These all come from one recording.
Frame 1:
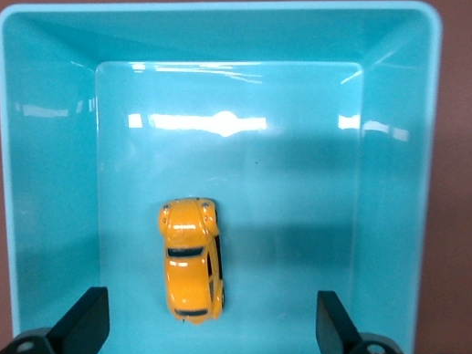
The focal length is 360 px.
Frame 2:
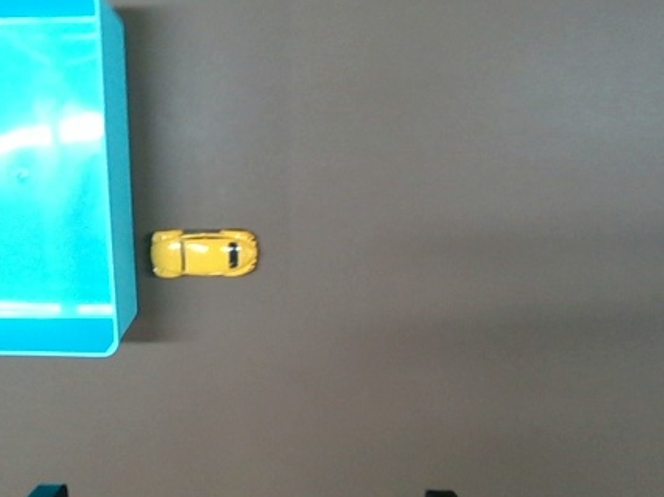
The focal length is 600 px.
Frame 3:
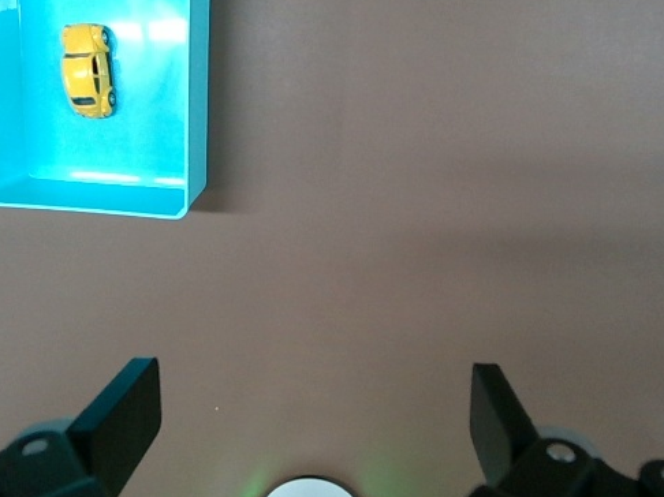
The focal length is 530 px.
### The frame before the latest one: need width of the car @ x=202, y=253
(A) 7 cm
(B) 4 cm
B

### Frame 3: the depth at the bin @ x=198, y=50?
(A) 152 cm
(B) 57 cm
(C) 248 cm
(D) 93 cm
B

